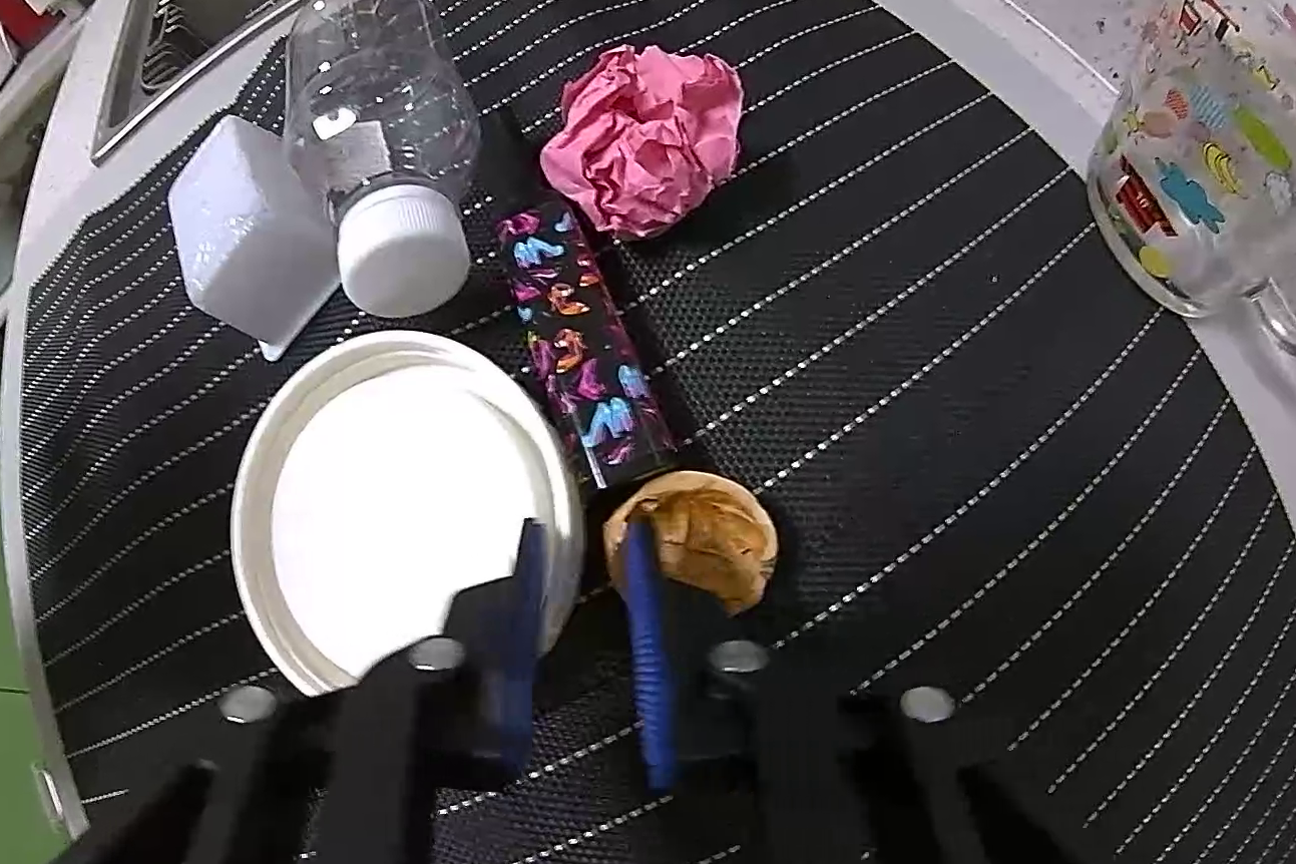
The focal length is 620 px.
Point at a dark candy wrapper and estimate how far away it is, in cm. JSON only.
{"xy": [582, 355], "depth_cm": 14.0}
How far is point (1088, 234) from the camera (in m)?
0.145
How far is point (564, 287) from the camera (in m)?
0.148
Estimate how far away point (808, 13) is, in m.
0.198
